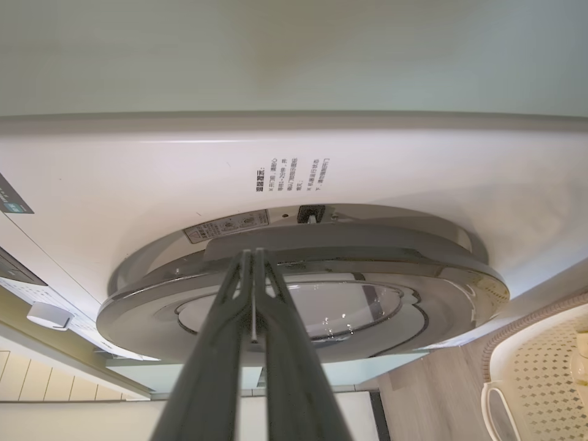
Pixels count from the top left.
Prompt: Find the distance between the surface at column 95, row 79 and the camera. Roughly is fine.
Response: 13 centimeters

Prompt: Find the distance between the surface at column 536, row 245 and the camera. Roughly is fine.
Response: 32 centimeters

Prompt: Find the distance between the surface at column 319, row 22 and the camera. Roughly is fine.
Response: 12 centimeters

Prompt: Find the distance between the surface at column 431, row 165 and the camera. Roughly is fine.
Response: 19 centimeters

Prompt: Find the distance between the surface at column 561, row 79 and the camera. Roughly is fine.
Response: 16 centimeters

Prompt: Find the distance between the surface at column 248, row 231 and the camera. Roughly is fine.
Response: 21 centimeters

